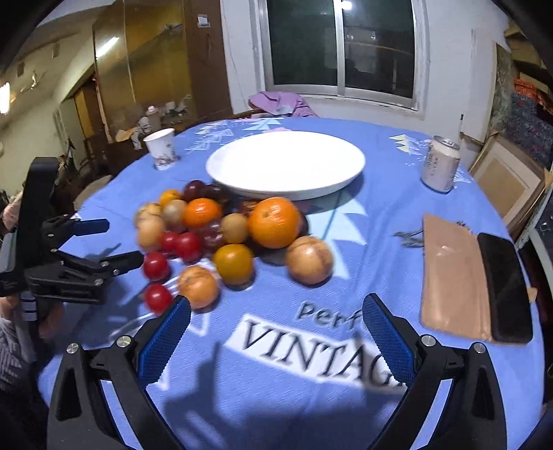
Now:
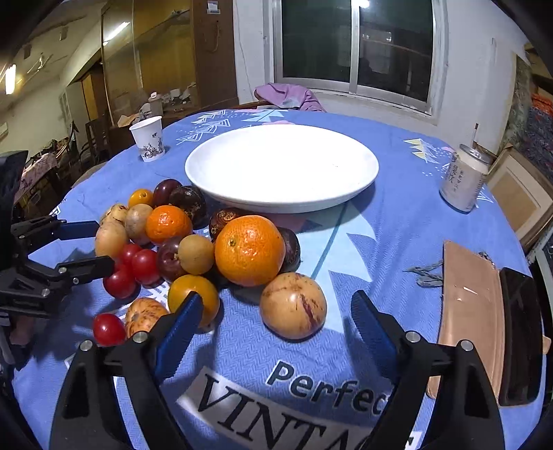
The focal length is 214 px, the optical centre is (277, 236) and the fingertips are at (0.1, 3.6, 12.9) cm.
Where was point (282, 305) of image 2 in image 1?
[304, 255]
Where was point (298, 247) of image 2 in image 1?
[308, 222]
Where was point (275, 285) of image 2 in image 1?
[296, 243]
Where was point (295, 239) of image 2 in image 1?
[304, 218]
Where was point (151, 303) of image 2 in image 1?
[200, 268]
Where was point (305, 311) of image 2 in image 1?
[319, 258]
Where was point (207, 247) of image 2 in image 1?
[243, 222]
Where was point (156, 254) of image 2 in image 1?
[198, 235]
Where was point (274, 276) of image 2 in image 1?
[295, 239]
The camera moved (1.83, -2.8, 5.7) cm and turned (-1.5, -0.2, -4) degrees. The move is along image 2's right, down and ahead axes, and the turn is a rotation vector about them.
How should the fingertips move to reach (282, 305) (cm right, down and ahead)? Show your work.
Same point in image 1: (304, 255)
Lens distortion: small
Without the rotation = (304, 255) rotated by (1.5, 0.2, 4) degrees = (304, 251)
Shift in y = 251 - 305 = -54 px
Pixels from centre = 251 - 236 = 15 px
Depth = (focal length · move down - pixels from centre · move ahead) / shift = (214 · (-2.8) - 15 · 5.7) / (-54) = (-599.2 - 85.5) / (-54) = -684.7 / (-54) = 12.7 cm
Right of the camera ≈ 0.3 cm
Down from the camera ≈ 4.3 cm
Offset = (right, down, depth) - fingertips = (0.3, 4.3, 12.7) - (0.1, 3.6, 12.9) = (0.2, 0.7, -0.2) cm
Between the fingers? yes
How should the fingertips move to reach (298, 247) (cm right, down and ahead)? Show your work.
Same point in image 1: (308, 222)
Lens distortion: small
Without the rotation = (308, 222) rotated by (1.5, 0.2, 4) degrees = (310, 219)
Shift in y = 219 - 247 = -28 px
Pixels from centre = 219 - 236 = -17 px
Depth = (focal length · move down - pixels from centre · move ahead) / shift = (214 · (-2.8) - (-17) · 5.7) / (-28) = (-599.2 - (-96.9)) / (-28) = -502.3 / (-28) = 17.9 cm
Right of the camera = (x - centre x) · depth / focal length = (298 - 277) · 17.9 / 214 = 1.8 cm
Down from the camera = (y - centre y) · depth / focal length = (247 - 236) · 17.9 / 214 = 0.9 cm
Offset = (right, down, depth) - fingertips = (1.8, 0.9, 17.9) - (0.1, 3.6, 12.9) = (1.7, -2.7, 5.0) cm
Between the fingers? no
